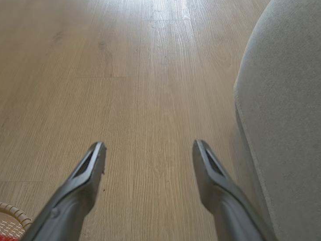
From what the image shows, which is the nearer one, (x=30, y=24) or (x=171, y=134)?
(x=171, y=134)

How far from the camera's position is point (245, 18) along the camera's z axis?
2.472 ft

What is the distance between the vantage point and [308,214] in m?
0.211

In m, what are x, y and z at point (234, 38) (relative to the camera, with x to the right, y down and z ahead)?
(0.231, -0.258, 0.687)

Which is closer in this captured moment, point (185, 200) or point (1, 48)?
point (185, 200)

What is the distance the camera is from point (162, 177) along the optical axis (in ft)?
1.375

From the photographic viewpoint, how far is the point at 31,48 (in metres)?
0.676

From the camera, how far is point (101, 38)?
702 millimetres

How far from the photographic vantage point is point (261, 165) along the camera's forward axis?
30.1 centimetres

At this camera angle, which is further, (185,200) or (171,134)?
(171,134)

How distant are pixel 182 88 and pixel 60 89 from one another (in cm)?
32.2

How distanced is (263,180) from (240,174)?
13.0 cm

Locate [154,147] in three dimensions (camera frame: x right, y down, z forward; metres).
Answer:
(-0.013, 0.055, 0.459)

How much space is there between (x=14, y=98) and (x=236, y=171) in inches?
22.08

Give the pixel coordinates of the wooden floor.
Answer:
(41, 63)

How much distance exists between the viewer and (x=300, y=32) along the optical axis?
8.91 inches

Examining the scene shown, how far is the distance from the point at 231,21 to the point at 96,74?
493 mm

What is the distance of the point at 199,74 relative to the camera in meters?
0.589
